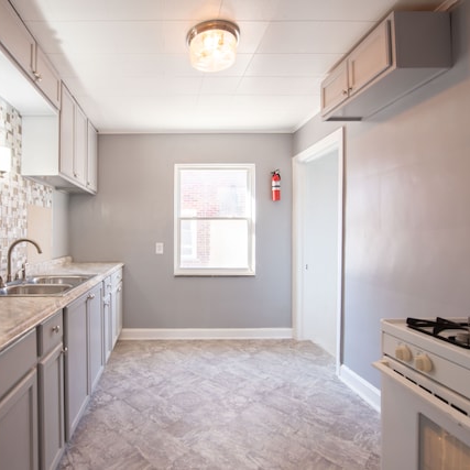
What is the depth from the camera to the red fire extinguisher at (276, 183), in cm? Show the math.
Edge pixels: (276, 169), (276, 201)
Real size across the line of sight ≈ 37.2 cm
Size in the image = 201 − 169 = 32 px
Focal length ≈ 310 px
Distance from the camera = focal length × real size ÷ size in the image = 310 × 37.2 ÷ 32 = 360.4 cm
